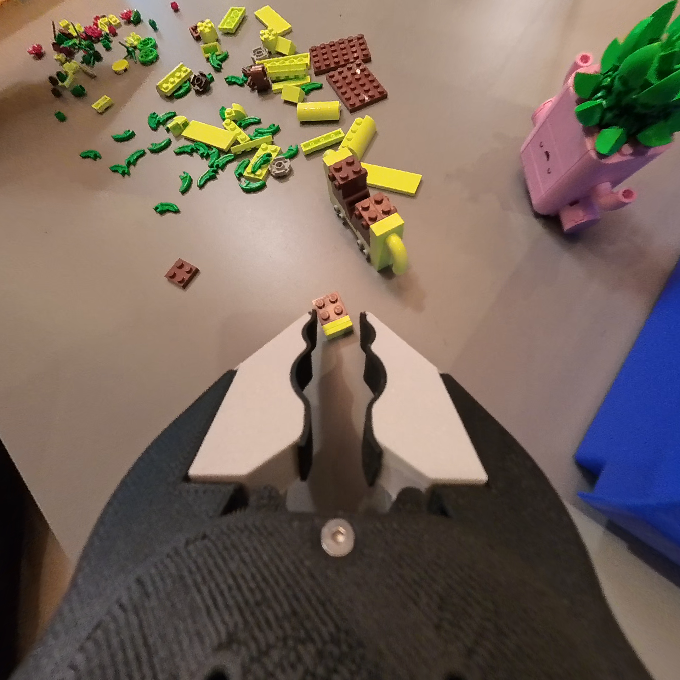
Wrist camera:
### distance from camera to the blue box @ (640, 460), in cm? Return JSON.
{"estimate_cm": 9.0}

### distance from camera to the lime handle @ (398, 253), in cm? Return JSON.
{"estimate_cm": 14.6}

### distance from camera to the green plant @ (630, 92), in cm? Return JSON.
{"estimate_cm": 11.1}

